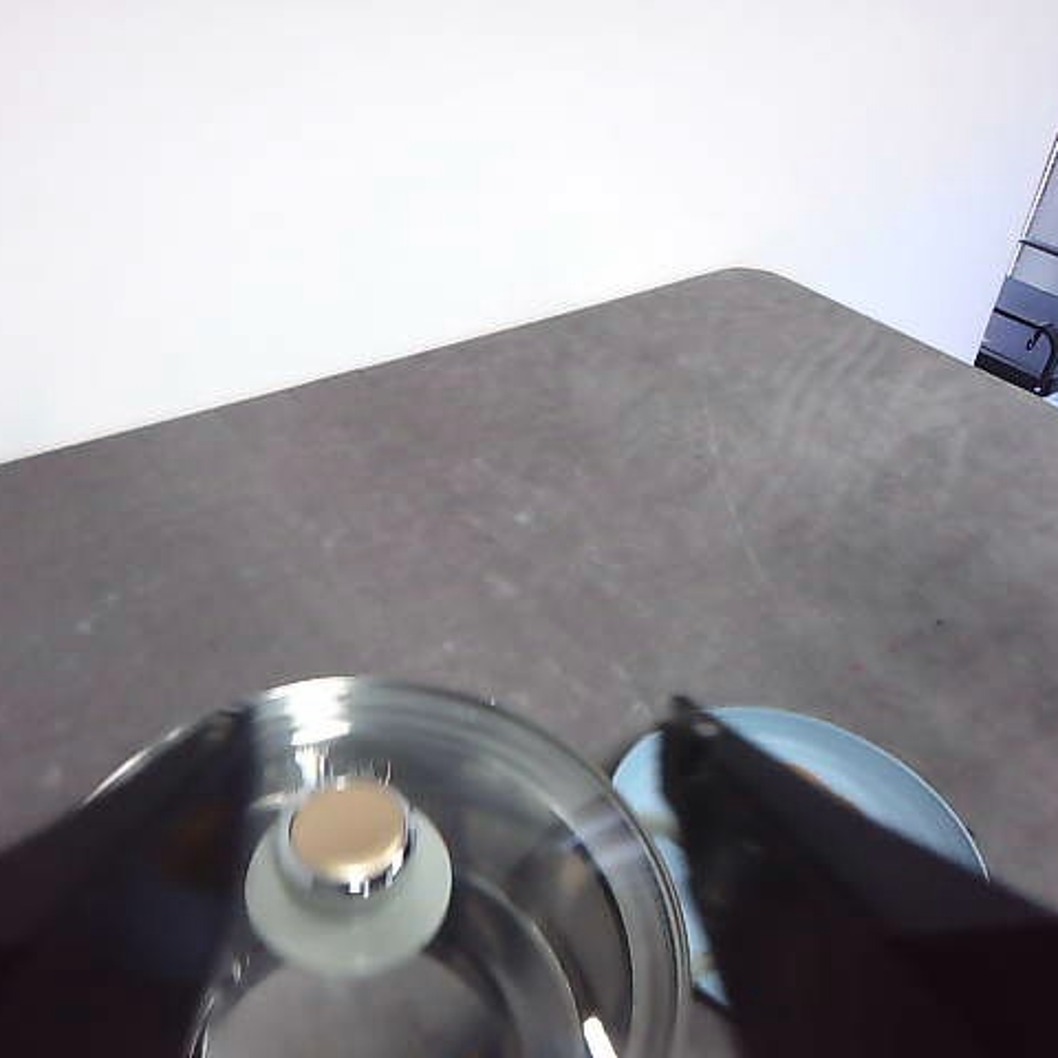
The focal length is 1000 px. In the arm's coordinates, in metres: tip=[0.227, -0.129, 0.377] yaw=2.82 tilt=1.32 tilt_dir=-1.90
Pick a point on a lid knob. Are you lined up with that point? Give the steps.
Lid knob: at (349, 849)
Spot straight below the gripper: below the picture
Offset right in the picture ≈ -0.029 m
Offset up in the picture ≈ 0.108 m
Picture right, in the arm's axes = (cos(yaw), sin(yaw)) = (cos(2.82), sin(2.82)) = (-0.949, 0.316)
Picture up, in the arm's axes = (-sin(yaw), cos(yaw)) = (-0.316, -0.949)
Move = offset right * picture right + offset up * picture up = -0.029 * (-0.949, 0.316) + 0.108 * (-0.316, -0.949) = (-0.007, -0.112) m
Target = tip + move = (0.227, -0.129) + (-0.007, -0.112) = (0.220, -0.241) m
Distance to move = sqrt((-0.007)^2 + (-0.112)^2) = 0.112 m
Lined up (within 0.02 m)? 0.112 >= 0.02, so no
